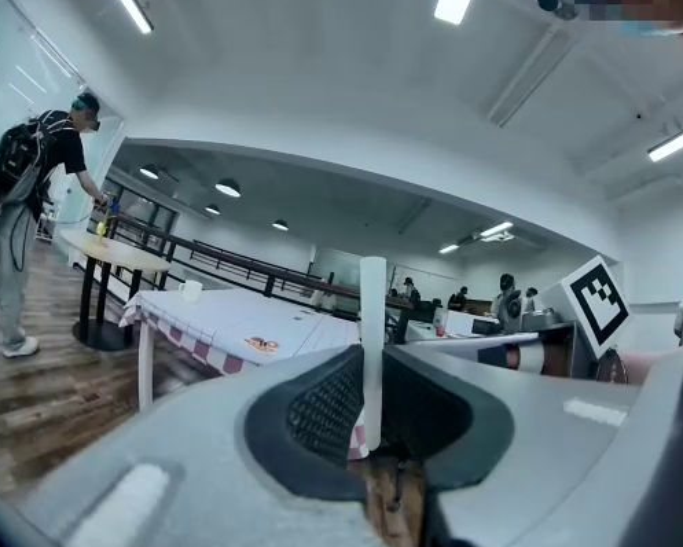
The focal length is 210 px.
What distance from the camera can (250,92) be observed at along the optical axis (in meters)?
2.024

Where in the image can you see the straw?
(371,340)

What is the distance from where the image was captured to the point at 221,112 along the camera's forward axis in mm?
2033

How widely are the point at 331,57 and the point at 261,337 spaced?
3245mm

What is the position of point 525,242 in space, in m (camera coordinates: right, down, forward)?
(4.278, -0.616, 3.704)

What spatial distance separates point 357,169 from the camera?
6.206 feet

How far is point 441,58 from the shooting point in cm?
145.9

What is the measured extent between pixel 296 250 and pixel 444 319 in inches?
214.25

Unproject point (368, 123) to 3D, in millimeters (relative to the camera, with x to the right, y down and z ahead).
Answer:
(267, -1657, 1918)

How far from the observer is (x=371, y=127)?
1.914 metres

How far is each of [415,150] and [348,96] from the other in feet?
3.508

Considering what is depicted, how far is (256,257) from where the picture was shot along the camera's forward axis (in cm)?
680.9

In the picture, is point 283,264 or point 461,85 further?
point 283,264

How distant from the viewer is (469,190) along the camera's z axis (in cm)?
180.6

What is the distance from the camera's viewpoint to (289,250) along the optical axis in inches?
265.14

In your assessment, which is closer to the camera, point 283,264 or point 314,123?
point 314,123

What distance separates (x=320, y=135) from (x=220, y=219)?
21.293 feet

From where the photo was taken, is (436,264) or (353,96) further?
(436,264)
